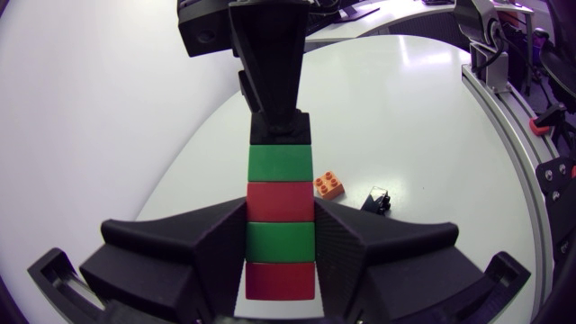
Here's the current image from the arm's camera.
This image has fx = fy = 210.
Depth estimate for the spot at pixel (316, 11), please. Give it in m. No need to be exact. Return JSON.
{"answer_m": 0.17}
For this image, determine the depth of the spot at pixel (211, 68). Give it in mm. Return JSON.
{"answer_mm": 902}
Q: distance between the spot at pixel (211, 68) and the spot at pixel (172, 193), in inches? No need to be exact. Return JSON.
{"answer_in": 25}
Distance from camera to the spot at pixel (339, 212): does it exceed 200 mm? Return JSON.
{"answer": false}
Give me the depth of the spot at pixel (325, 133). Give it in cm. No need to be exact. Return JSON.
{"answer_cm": 38}
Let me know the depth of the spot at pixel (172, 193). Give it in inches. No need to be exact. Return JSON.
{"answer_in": 20}
